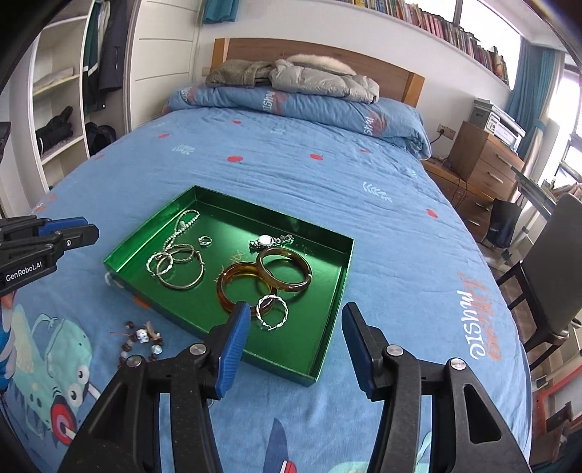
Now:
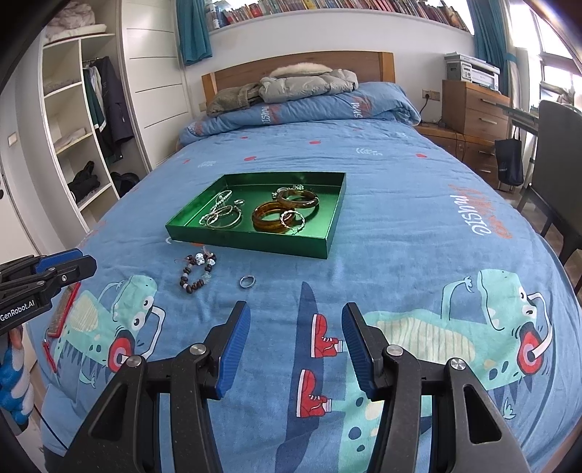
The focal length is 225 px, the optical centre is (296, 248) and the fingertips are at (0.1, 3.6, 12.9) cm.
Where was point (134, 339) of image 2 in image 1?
[74, 416]
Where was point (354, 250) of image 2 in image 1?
[343, 378]
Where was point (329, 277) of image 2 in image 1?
[307, 415]
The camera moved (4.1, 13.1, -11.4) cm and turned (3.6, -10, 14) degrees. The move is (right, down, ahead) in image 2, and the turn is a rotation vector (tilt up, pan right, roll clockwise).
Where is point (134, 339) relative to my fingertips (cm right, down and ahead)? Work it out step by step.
Same point in image 1: (74, 416)
Lens distortion: too large to triangulate
Estimated depth: about 23.6 cm
Right of the camera: about -22.8 cm
Down from the camera: about 12.9 cm
From the fingertips = (right, down, depth) - fingertips = (-22.8, 12.9, 23.6) - (0.1, 3.6, 12.9) = (-22.9, 9.3, 10.7) cm
Between the fingers? no
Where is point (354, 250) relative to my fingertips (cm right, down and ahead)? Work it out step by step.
Same point in image 1: (343, 378)
Lens distortion: too large to triangulate
Estimated depth: about 30.4 cm
Right of the camera: about 8.1 cm
Down from the camera: about 0.3 cm
From the fingertips = (right, down, depth) - fingertips = (8.1, 0.3, 30.4) - (0.1, 3.6, 12.9) = (8.0, -3.3, 17.5) cm
Between the fingers? no
